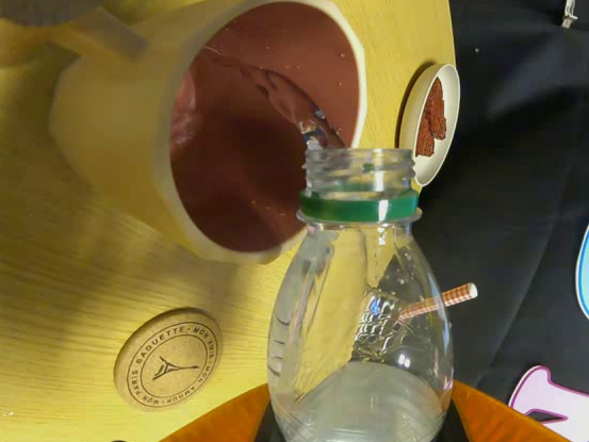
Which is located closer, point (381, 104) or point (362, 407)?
point (362, 407)

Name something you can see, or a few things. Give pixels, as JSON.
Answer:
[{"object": "striped paper straw", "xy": [447, 297]}, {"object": "green neck ring", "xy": [361, 210]}]

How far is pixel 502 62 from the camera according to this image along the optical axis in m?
0.613

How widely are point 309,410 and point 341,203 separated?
0.070 meters

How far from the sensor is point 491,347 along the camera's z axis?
1.471 ft

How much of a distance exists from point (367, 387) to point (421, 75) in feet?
1.456

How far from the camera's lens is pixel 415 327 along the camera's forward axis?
86mm

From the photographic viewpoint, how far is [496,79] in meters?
0.612

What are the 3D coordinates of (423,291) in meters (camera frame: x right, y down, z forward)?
(0.035, 0.022, 0.089)

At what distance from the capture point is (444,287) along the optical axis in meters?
0.519

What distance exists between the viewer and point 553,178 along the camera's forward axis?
49.1 cm

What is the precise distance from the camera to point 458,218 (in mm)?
549

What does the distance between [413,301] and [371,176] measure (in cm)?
4.0

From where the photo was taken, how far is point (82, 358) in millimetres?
189

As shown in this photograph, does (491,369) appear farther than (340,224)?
Yes

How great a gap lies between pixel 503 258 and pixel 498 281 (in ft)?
0.151

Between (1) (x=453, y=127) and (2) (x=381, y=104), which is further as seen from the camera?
(1) (x=453, y=127)

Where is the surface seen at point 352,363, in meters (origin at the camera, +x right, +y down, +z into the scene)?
(0.014, 0.044, 0.086)
